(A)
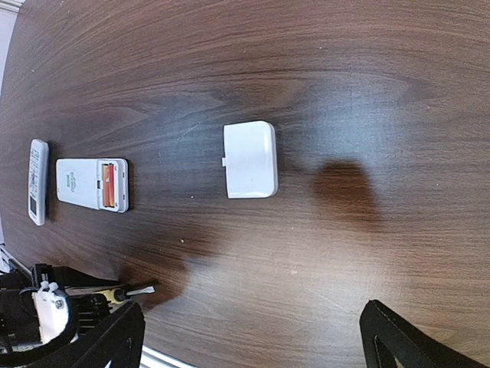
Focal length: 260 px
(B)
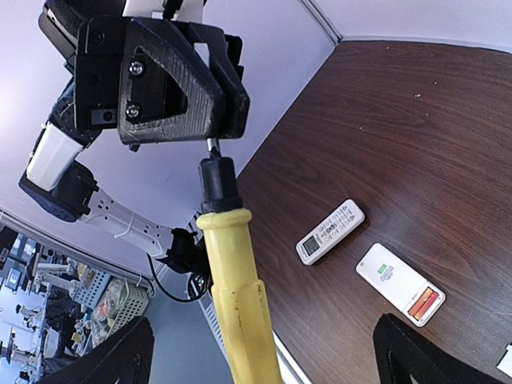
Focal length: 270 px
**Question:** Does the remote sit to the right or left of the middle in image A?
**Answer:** Left.

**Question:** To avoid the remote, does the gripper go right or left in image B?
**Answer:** Left.

